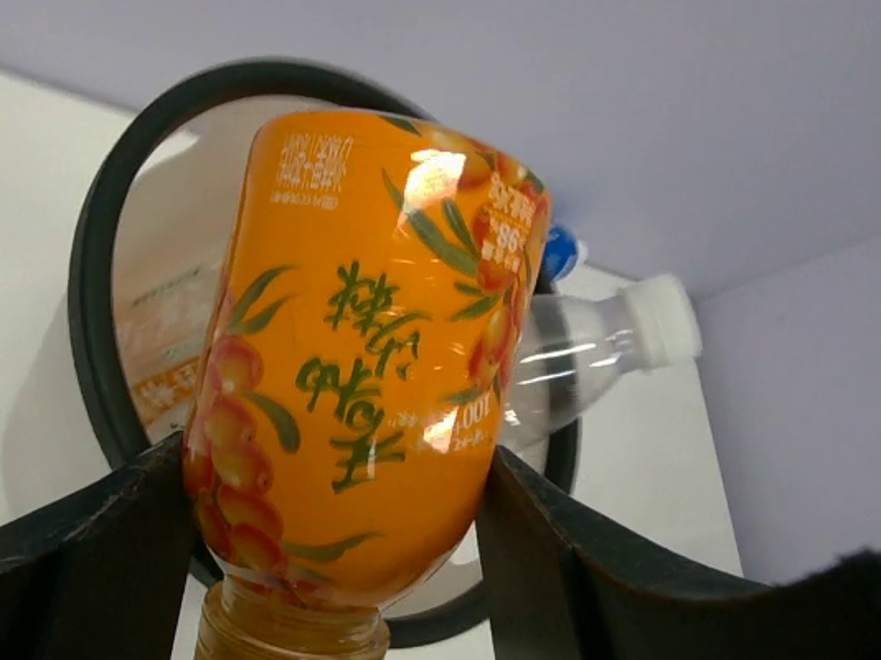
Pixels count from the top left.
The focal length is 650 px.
For alignment with the white cap, is a left correction of the hand required? Yes or no? Answer: no
What is the Euclidean distance from the gripper fingertips to the orange bottle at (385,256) (cm)? Answer: Something like 6 centimetres.
Along the gripper's pointing direction, would the white cap lie beyond a 20 centimetres advance? Yes or no? Answer: no
